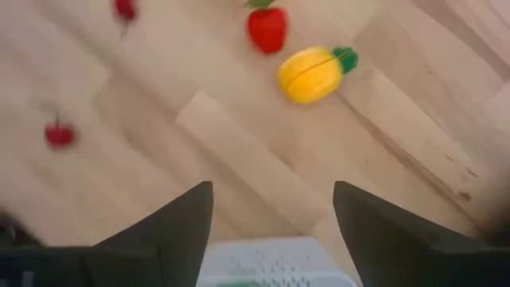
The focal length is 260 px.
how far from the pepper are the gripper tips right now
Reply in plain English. approx 14.6 centimetres
